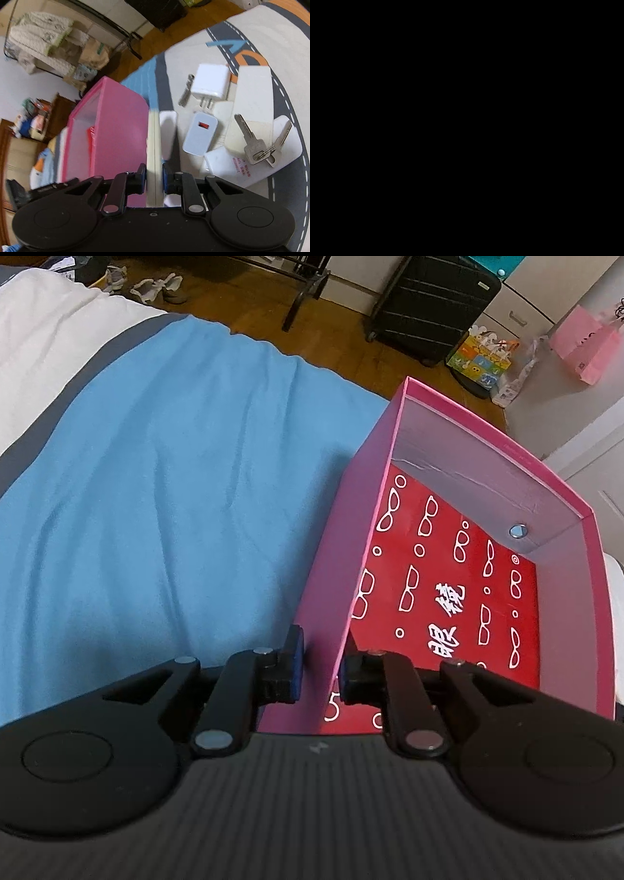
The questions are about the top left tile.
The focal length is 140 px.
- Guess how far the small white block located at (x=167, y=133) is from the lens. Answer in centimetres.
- roughly 24.2 centimetres
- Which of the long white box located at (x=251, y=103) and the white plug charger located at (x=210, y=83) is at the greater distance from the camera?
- the white plug charger
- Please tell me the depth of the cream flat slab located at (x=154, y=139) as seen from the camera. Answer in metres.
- roughly 0.150 metres
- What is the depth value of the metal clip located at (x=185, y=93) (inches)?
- roughly 9.5 inches
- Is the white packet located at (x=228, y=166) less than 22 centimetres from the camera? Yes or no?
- yes
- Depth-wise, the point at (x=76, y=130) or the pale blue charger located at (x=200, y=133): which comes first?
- the pale blue charger located at (x=200, y=133)
